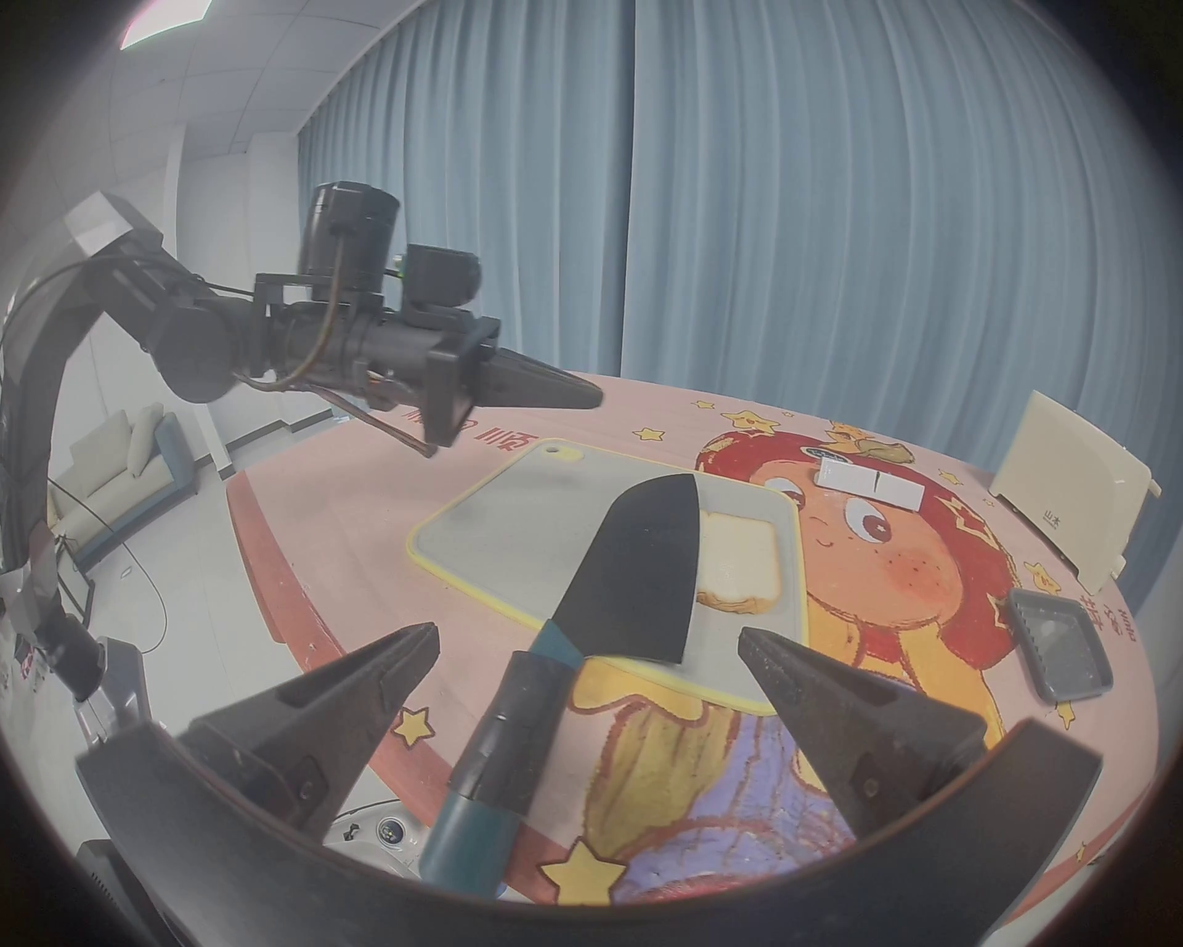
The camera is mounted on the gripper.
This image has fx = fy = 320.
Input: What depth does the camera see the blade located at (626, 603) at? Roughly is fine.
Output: approximately 16 cm
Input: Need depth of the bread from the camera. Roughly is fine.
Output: approximately 19 cm
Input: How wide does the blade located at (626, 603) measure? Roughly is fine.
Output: approximately 7 cm
